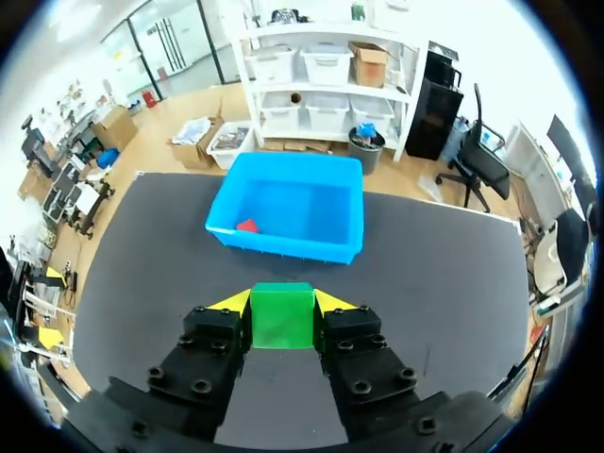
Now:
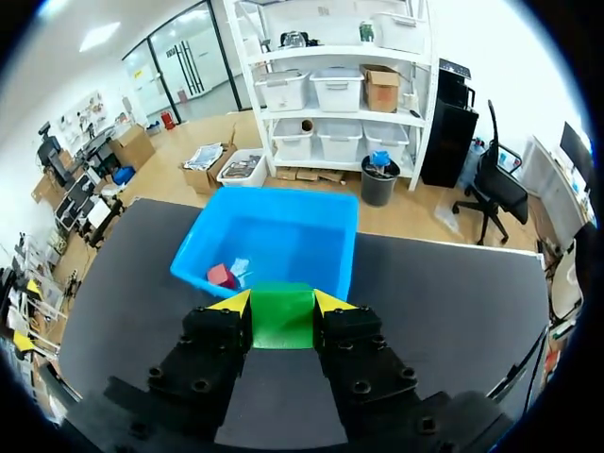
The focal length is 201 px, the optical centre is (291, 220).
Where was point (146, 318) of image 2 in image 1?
[170, 285]
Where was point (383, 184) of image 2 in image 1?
[369, 154]
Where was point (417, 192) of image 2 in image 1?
[402, 163]
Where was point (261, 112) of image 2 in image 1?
[250, 85]
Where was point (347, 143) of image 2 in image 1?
[335, 115]
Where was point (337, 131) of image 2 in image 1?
[325, 104]
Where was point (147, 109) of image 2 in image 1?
[127, 89]
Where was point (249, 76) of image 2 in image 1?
[239, 51]
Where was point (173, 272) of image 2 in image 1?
[205, 231]
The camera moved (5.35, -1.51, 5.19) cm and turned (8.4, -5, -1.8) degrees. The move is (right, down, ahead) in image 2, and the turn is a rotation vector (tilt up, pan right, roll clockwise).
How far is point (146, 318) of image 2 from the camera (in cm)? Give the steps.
Match in image 1: (170, 285)
Lens distortion: too large to triangulate
Depth ≈ 24.8 cm
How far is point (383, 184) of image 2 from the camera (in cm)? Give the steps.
Match in image 1: (369, 154)
Lens distortion: too large to triangulate
Depth ≈ 109.7 cm
